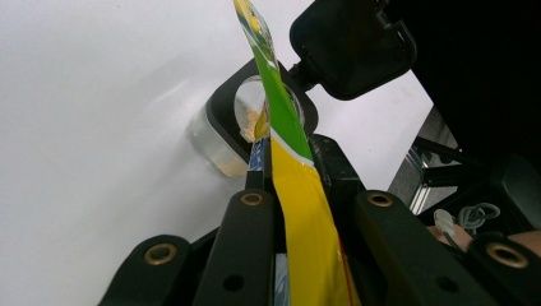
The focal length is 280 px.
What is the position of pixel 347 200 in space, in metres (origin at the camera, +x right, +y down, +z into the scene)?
(0.023, 0.014, 0.084)

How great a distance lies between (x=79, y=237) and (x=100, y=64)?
0.139 m

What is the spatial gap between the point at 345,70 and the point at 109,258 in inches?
9.00

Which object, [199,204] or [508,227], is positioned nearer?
[199,204]

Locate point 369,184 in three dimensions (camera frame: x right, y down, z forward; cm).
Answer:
(12.7, 4.0, 35.6)

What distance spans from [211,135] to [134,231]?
0.102m

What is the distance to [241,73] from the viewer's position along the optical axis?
19.8 centimetres

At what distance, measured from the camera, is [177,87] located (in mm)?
257

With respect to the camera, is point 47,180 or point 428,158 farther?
point 428,158

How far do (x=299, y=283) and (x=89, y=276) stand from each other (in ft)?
0.685

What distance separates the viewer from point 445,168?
143.5 cm

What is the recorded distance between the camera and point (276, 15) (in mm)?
323

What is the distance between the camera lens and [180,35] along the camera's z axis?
10.43 inches

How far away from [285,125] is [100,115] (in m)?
0.195

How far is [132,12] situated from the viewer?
247 mm

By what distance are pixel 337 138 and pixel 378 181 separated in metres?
0.085

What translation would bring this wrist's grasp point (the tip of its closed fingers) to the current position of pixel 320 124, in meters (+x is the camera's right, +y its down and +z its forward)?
(0.050, -0.037, 0.221)

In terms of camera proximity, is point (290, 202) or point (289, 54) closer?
point (290, 202)

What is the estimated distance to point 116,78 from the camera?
0.765 ft

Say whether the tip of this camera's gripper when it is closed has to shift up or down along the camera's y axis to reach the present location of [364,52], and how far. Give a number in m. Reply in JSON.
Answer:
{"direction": "up", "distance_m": 0.070}

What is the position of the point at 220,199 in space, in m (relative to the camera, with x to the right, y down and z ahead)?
(-0.048, 0.044, 0.261)

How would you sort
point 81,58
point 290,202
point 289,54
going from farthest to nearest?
1. point 289,54
2. point 81,58
3. point 290,202

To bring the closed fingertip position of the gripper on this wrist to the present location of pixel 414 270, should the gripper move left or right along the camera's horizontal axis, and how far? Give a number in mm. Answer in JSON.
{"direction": "right", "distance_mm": 17}

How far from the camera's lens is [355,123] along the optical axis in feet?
1.182

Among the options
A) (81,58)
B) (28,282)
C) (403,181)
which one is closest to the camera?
(28,282)

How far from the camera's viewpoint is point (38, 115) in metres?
0.204

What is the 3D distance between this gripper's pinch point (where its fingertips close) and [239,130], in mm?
87
